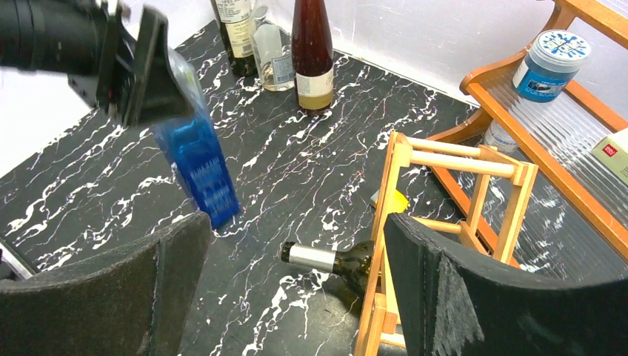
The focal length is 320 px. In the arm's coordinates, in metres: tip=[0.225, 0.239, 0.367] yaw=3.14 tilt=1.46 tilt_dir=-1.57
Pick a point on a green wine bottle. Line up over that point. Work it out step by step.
Green wine bottle: pixel (347, 263)
Where the gripper would land: (323, 334)
Gap right in the picture ≈ 0.035 m
Gap up in the picture ≈ 0.066 m
Picture right, in the arm's axes = (cos(yaw), sin(yaw)) = (cos(3.14), sin(3.14)) = (-1.000, 0.002)
Picture up, in the arm's axes = (-sin(yaw), cos(yaw)) = (-0.002, -1.000)
Move = gap right × picture right + gap up × picture up = 0.035 × (-1.000, 0.002) + 0.066 × (-0.002, -1.000) = (-0.035, -0.066) m
New position = tip + move = (0.225, 0.239) + (-0.035, -0.066) = (0.190, 0.173) m
Length of the move = √((-0.035)² + (-0.066)²) = 0.075 m
Lined up before the move (within 0.02 m)? 0.075 ≥ 0.02, so no
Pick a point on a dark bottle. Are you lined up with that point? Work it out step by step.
Dark bottle: pixel (312, 47)
Where the gripper would land: (323, 334)
Gap right in the picture ≈ -0.001 m
Gap up in the picture ≈ 0.401 m
Picture right, in the arm's axes = (cos(yaw), sin(yaw)) = (cos(3.14), sin(3.14)) = (-1.000, 0.002)
Picture up, in the arm's axes = (-sin(yaw), cos(yaw)) = (-0.002, -1.000)
Move = gap right × picture right + gap up × picture up = -0.001 × (-1.000, 0.002) + 0.401 × (-0.002, -1.000) = (0.000, -0.401) m
New position = tip + move = (0.225, 0.239) + (0.000, -0.401) = (0.225, -0.162) m
Length of the move = √(0.000² + (-0.401)²) = 0.401 m
Lined up (within 0.02 m)? 0.401 ≥ 0.02, so no
